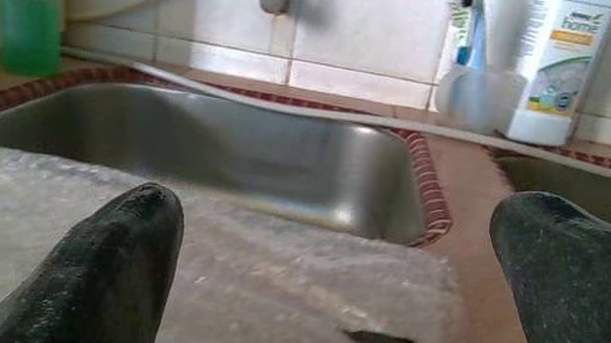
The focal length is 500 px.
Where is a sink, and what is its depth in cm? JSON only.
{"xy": [207, 152], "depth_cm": 65.2}
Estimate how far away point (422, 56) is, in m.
0.66
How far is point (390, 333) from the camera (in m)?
0.21
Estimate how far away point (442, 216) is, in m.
0.38
